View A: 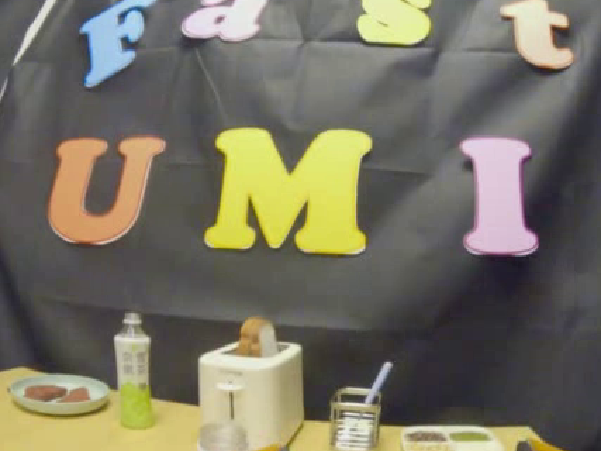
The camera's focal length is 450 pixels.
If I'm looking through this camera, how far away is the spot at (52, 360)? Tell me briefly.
Around 96.6 centimetres.
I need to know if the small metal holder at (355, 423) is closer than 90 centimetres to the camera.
yes
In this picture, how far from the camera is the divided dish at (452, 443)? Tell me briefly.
Depth: 56.8 centimetres.
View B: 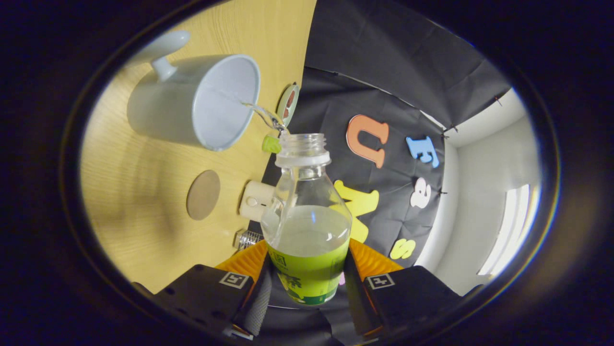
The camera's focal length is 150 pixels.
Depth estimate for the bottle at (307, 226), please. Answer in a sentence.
It's about 9.1 centimetres away.
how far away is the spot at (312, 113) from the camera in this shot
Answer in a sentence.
I'd say 78.4 centimetres.
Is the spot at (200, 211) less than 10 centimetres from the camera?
no
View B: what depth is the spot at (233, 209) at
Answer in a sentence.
The depth is 40.5 centimetres.
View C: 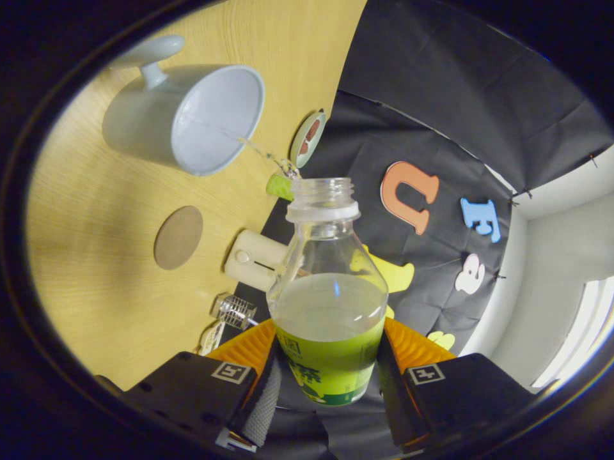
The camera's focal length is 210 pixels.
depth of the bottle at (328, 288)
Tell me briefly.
9.3 centimetres, roughly.
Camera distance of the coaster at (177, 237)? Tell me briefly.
Roughly 25.0 centimetres from the viewpoint.
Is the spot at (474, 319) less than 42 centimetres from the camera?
no
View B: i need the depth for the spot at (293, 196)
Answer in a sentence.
It's roughly 9.6 centimetres from the lens.
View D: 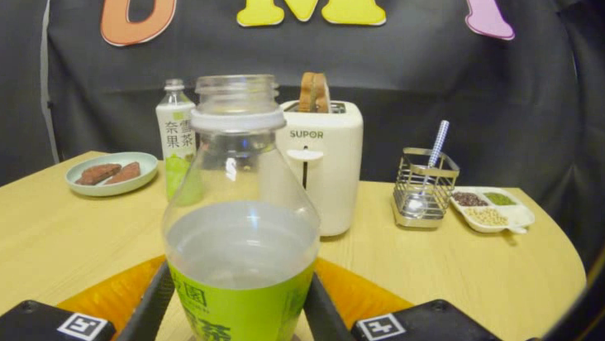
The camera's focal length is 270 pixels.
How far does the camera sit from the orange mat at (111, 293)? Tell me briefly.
Somewhere near 8.5 centimetres.
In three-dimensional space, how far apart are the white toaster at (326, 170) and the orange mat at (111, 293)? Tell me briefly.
About 25.7 centimetres apart.
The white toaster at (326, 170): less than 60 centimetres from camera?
yes
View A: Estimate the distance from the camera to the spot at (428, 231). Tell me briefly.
86.8 centimetres from the camera.
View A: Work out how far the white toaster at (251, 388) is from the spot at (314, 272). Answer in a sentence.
It comes to 34.5 centimetres.
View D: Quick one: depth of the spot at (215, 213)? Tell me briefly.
9.3 centimetres from the camera.
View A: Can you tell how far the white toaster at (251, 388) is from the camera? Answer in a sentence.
Its depth is about 60.5 centimetres.
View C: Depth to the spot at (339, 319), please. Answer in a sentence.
That's 8.7 centimetres.
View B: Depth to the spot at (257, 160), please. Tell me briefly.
Maybe 54.4 centimetres.
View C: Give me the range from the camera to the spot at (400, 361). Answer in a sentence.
It's roughly 7.5 centimetres from the lens.
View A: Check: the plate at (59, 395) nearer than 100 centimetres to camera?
yes
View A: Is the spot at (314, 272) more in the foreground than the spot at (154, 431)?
no
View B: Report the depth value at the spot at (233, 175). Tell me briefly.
Depth: 35.7 centimetres.
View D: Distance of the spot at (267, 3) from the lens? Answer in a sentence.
Its depth is about 47.0 centimetres.
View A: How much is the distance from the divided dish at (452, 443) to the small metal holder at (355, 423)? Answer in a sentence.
I get 15.0 centimetres.
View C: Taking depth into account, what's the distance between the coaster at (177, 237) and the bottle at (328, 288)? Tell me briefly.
Roughly 25.0 centimetres in a straight line.
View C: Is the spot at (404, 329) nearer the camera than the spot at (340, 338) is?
no
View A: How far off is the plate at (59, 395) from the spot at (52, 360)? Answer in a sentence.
That's roughly 28.4 centimetres.
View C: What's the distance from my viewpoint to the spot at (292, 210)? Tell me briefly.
Depth: 10.0 centimetres.
